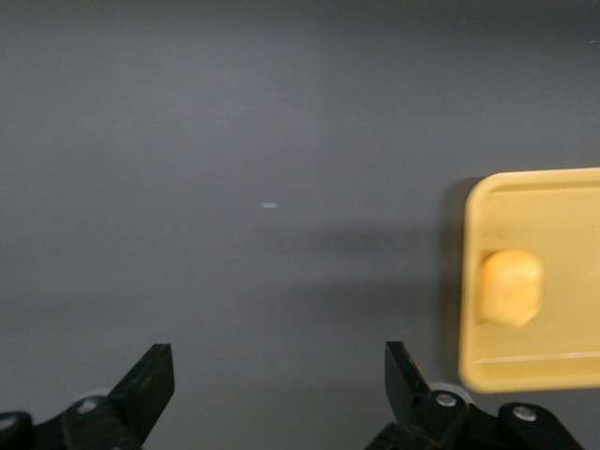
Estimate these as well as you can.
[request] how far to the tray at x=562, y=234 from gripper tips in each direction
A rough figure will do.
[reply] 12 inches to the right, then 1 inch up, then 10 inches forward.
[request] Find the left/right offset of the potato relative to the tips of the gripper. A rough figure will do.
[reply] 9 inches to the right.
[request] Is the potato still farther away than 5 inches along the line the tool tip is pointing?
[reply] Yes.
